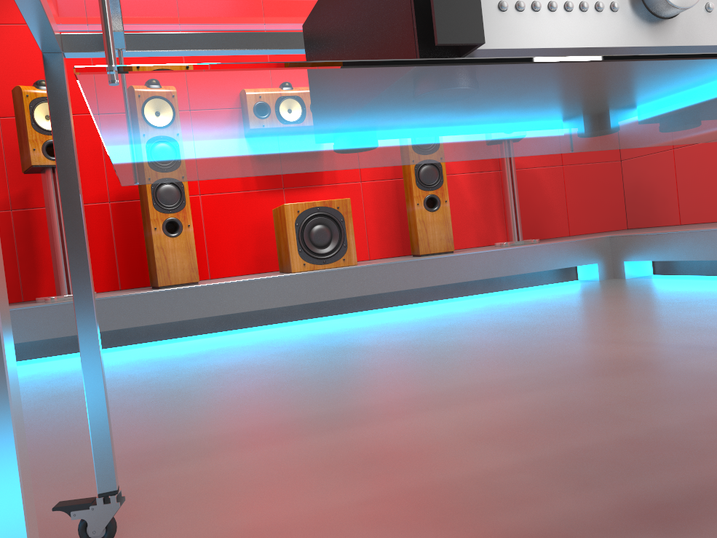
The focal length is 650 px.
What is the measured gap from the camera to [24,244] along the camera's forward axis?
3.52 metres

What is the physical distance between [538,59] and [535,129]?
33cm

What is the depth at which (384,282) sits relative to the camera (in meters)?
3.30

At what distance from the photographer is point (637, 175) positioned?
4.55 metres

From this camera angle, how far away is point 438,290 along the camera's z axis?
361 centimetres

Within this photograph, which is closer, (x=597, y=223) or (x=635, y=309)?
(x=635, y=309)

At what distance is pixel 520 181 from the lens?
4.44m

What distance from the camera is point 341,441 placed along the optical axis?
1.21 m

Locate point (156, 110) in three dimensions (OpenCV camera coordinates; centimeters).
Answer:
(-15, -11, 47)

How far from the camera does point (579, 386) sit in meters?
1.41

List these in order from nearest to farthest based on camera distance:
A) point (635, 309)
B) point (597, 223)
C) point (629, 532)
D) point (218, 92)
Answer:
point (218, 92)
point (629, 532)
point (635, 309)
point (597, 223)

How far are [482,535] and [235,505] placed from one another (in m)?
0.38

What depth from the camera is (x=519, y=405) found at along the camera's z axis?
1.31m

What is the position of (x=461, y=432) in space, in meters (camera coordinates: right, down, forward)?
(0.19, 0.30, 1.18)

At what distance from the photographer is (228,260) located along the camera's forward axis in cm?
384

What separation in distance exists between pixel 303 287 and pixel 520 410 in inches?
78.7

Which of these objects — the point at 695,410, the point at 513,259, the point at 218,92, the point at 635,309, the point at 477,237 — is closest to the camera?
the point at 218,92

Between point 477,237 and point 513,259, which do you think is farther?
point 477,237

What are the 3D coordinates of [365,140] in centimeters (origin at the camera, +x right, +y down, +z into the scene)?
(1, -14, 71)

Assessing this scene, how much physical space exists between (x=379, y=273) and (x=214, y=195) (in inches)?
46.7

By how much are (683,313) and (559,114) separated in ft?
5.98

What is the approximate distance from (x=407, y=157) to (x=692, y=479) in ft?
1.90

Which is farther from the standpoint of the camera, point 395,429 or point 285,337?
point 285,337
